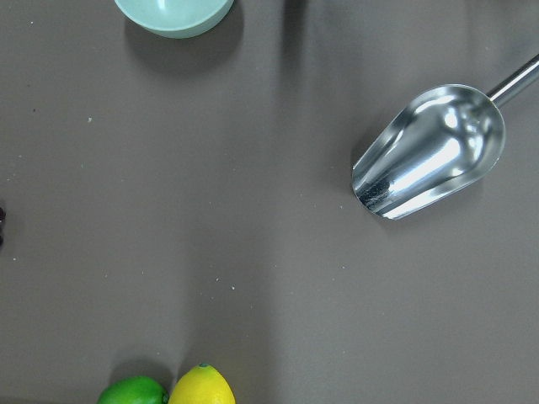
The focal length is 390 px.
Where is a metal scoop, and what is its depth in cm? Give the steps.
Position in the image: (444, 142)
Endpoints: (429, 90), (474, 180)
Apparent size = √((474 - 429)² + (180 - 90)²) = 101 px
Actual size ≈ 9.7 cm
Depth = focal length × actual size / apparent size = 390 × 9.7 / 101 = 37.5 cm
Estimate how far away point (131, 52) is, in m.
0.437
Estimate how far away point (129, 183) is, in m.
0.428
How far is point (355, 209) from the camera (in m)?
0.406
